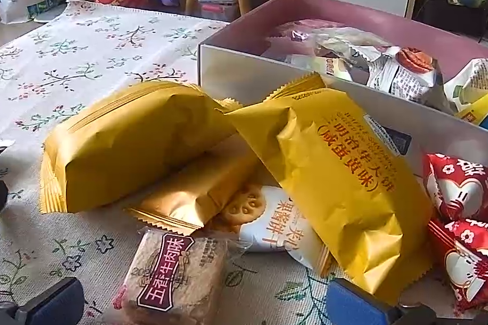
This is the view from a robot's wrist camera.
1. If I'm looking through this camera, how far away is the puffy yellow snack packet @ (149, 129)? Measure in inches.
7.4in
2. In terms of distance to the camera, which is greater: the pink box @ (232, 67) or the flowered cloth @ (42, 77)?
the flowered cloth
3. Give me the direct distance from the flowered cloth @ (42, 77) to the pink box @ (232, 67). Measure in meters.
0.186m
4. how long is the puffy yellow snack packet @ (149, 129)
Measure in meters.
0.100m
